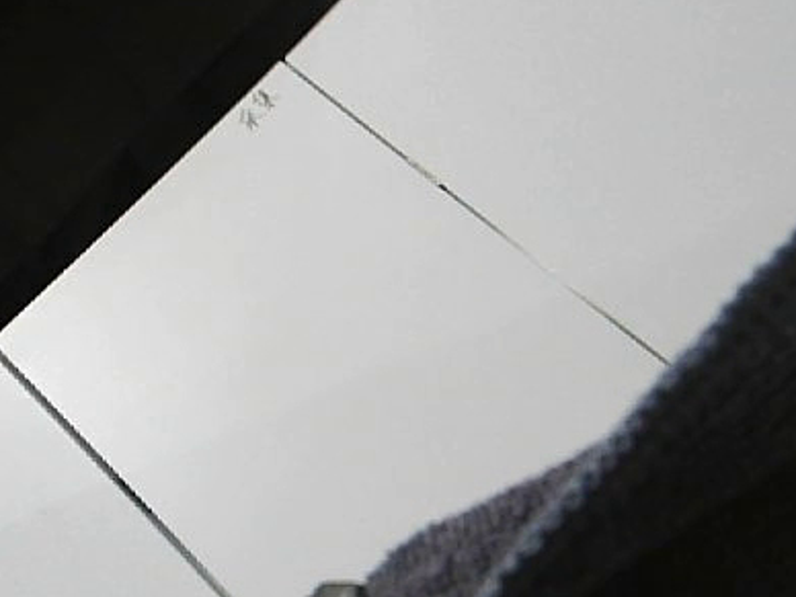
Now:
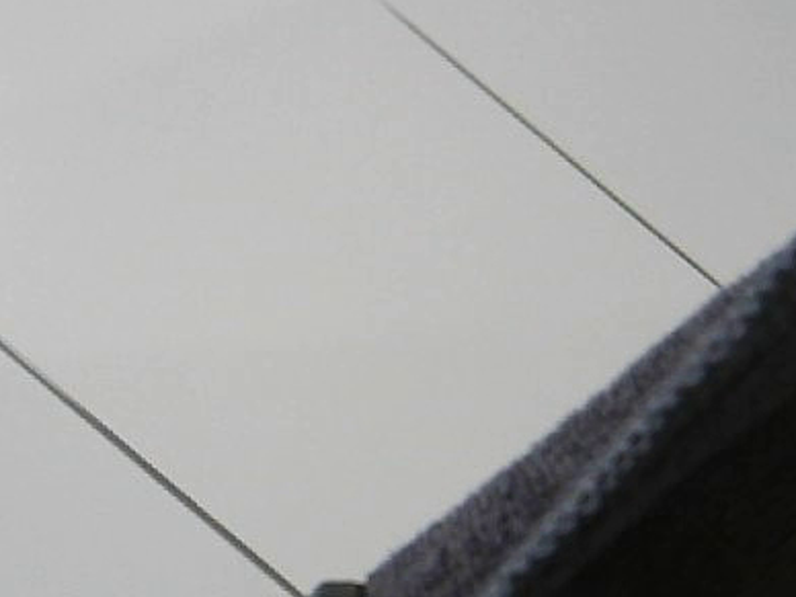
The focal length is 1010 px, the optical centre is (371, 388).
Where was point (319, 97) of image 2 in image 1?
[533, 396]
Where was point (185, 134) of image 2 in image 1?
[411, 428]
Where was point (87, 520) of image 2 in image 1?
out of view
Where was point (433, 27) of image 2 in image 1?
[642, 335]
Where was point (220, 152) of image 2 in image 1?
[441, 445]
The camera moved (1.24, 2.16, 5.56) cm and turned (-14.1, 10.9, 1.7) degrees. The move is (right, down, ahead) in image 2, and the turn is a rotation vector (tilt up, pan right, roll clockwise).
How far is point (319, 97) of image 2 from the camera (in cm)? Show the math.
Match in image 1: (533, 396)
Lens distortion: small
Corrected for the turn = (533, 396) rotated by (14.1, -10.9, -1.7) degrees = (337, 141)
Disparity in y = 141 - 97 = 44 px
Pixels from centre = 141 - 388 = -247 px
Depth = (focal length × move down - pixels from centre × move ahead) / disparity = (1010 × 2.16 - (-247) × 5.56) / 44 = (2181.6 - (-1373.32)) / 44 = 3554.92 / 44 = 80.8 cm
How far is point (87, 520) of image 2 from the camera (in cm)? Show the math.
Match in image 1: out of view, so can't triangulate
Depth ≈ 77.5 cm
